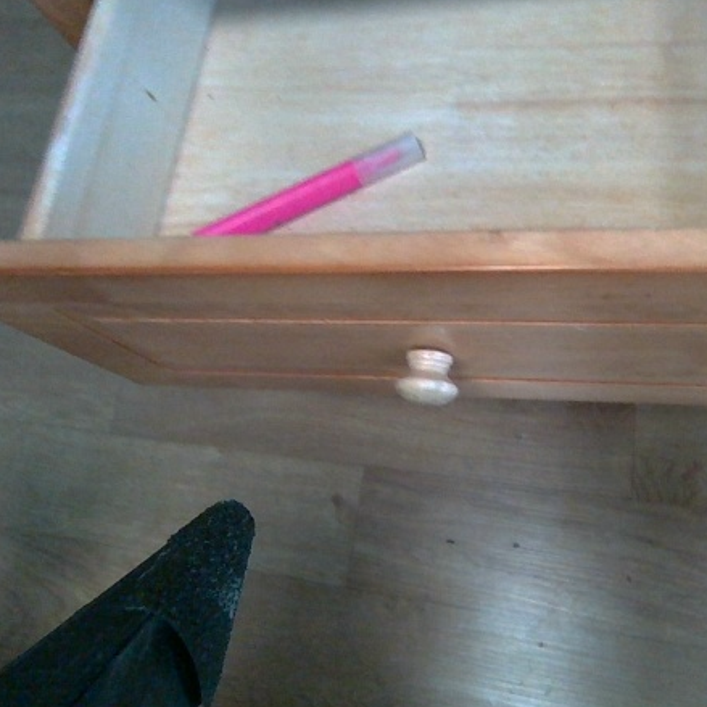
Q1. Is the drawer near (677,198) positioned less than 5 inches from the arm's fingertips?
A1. no

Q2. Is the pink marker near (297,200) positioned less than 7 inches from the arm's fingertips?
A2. no

